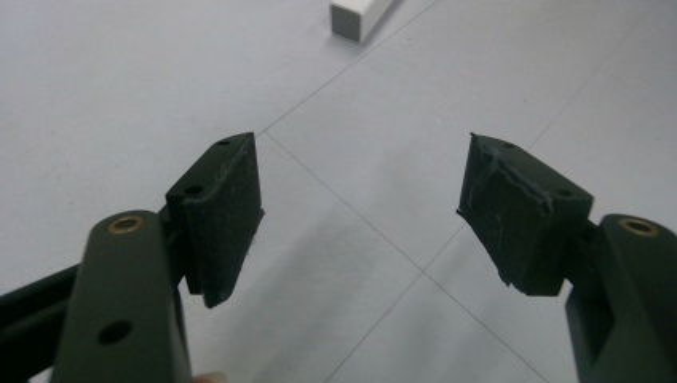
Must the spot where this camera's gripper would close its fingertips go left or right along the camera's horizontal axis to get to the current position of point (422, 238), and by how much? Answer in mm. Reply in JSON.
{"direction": "right", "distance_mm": 28}

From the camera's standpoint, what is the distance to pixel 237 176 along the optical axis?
93mm

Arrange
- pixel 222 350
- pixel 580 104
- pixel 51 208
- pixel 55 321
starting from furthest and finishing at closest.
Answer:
pixel 580 104, pixel 51 208, pixel 222 350, pixel 55 321

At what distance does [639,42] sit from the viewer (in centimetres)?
18.4

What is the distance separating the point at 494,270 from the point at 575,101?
0.10 m

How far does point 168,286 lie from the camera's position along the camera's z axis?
6.1 centimetres

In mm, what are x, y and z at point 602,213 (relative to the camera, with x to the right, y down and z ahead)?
(108, 9, 141)

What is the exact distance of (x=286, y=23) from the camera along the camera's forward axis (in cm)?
19.4

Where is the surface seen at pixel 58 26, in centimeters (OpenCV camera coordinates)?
(-15.8, -9.3, 19.4)

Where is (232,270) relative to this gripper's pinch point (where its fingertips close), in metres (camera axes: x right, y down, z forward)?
(-0.033, 0.026, -0.016)

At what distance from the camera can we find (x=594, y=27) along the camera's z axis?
190mm

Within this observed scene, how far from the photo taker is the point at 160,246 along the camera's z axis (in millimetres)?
70

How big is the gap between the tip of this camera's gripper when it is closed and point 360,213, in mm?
37

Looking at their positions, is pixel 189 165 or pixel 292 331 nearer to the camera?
pixel 292 331

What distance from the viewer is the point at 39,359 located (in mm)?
63

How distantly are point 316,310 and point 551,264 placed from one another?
79mm

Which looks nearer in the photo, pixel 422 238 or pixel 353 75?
pixel 422 238

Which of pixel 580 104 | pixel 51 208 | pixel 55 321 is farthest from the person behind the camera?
pixel 580 104

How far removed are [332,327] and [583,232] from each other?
0.08 metres

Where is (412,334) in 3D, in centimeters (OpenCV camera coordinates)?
(2.6, 5.0, 12.1)

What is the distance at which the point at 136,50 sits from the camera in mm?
185

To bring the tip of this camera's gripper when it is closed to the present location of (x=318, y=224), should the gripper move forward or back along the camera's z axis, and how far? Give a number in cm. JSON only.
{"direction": "forward", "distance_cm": 3.2}

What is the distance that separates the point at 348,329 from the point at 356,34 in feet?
0.47

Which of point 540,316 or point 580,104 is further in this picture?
point 580,104

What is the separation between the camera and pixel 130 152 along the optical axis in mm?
155

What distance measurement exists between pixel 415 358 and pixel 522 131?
11.1 cm

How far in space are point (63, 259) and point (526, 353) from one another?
174mm
